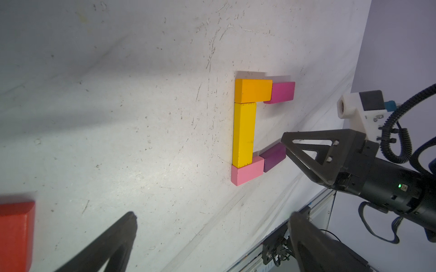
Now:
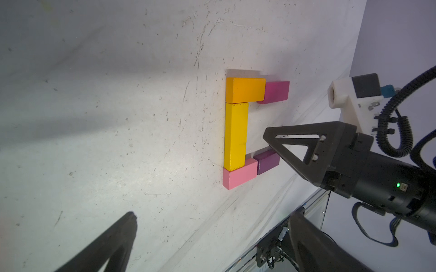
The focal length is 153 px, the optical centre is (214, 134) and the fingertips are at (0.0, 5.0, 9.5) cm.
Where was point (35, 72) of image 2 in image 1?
[71, 75]
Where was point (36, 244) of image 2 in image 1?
[67, 229]
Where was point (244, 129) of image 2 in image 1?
[252, 128]
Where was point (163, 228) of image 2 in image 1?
[175, 220]
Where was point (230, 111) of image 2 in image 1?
[239, 110]
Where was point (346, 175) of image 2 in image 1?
[355, 175]
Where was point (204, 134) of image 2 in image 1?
[214, 132]
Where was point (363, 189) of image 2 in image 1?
[369, 189]
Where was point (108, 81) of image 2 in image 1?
[131, 83]
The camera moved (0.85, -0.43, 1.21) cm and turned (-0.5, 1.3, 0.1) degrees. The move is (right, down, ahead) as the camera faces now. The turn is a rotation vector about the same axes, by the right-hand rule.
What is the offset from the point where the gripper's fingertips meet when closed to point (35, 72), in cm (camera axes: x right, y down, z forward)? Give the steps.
Same point in image 1: (71, 75)
Lens distortion: small
Without the rotation = (71, 75) rotated by (0.5, -1.3, -0.1) degrees = (64, 72)
Shift in x = 64 − 35 = 29 px
Pixels from centre = 64 − 214 = -150 px
Depth = (focal length × move right − pixels from centre × move ahead) / shift = (153 × 0.85 − (-150) × 1.21) / 29 = (130.05 − (-181.5)) / 29 = 311.55 / 29 = 10.7 cm
Right of the camera ≈ -12.6 cm
Down from the camera ≈ -4.1 cm
From the fingertips = (right, down, depth) − fingertips = (-12.6, -4.1, 10.7) − (0.0, 5.0, 9.5) = (-12.6, -9.1, 1.2) cm
Is that point where the fingertips would close? no
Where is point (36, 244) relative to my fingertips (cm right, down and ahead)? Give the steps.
Same point in image 1: (67, 229)
Lens distortion: small
Without the rotation = (67, 229) rotated by (0.5, -1.3, -0.1) degrees = (61, 230)
Shift in x = 61 − 36 = 25 px
Pixels from centre = 61 − 214 = -153 px
Depth = (focal length × move right − pixels from centre × move ahead) / shift = (153 × 0.85 − (-153) × 1.21) / 25 = (130.05 − (-185.13)) / 25 = 315.18 / 25 = 12.6 cm
Right of the camera ≈ -14.7 cm
Down from the camera ≈ 8.6 cm
From the fingertips = (right, down, depth) − fingertips = (-14.7, 8.6, 12.6) − (0.0, 5.0, 9.5) = (-14.7, 3.6, 3.1) cm
Is that point where the fingertips would close? no
